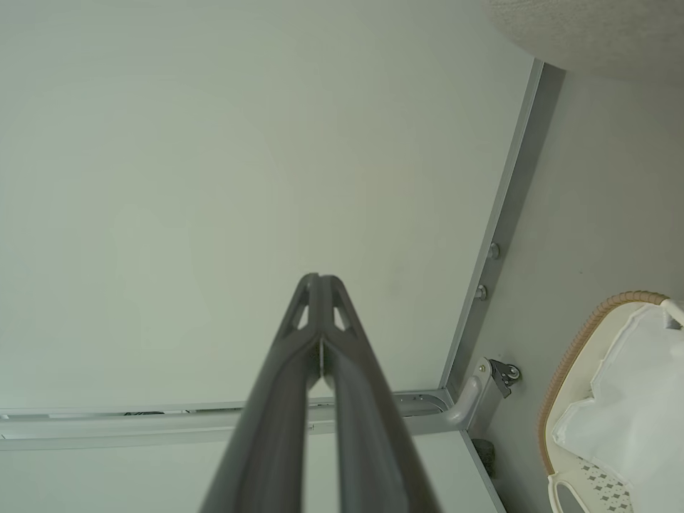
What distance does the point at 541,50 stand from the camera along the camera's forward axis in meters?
0.29

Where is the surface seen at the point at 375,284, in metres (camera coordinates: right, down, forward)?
(0.070, 0.061, 0.758)

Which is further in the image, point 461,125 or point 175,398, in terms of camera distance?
point 175,398

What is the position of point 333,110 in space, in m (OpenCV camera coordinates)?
(-0.014, -0.240, 0.571)

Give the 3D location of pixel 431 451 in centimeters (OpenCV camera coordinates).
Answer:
(19.5, 42.8, 78.0)

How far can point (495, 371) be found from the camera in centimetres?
74.5

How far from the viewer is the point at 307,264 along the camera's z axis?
707 mm

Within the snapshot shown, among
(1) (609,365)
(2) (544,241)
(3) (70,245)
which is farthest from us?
(2) (544,241)

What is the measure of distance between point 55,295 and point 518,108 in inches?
36.73

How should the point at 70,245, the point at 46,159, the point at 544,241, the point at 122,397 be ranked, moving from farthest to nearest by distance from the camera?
the point at 122,397 > the point at 544,241 > the point at 70,245 > the point at 46,159

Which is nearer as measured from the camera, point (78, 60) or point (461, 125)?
point (78, 60)

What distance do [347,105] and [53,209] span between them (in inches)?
21.25

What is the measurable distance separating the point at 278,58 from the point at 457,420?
0.81m

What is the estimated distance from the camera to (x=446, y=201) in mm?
685

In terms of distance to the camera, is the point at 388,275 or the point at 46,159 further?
the point at 388,275

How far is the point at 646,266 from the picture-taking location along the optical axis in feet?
1.62

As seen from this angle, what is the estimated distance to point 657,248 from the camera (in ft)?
1.57

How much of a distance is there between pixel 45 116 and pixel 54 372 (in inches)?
22.86

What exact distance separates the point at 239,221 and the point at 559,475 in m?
0.61

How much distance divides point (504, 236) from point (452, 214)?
179 mm

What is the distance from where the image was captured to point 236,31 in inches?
19.54

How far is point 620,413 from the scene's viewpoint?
0.45 metres

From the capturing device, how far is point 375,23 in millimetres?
521
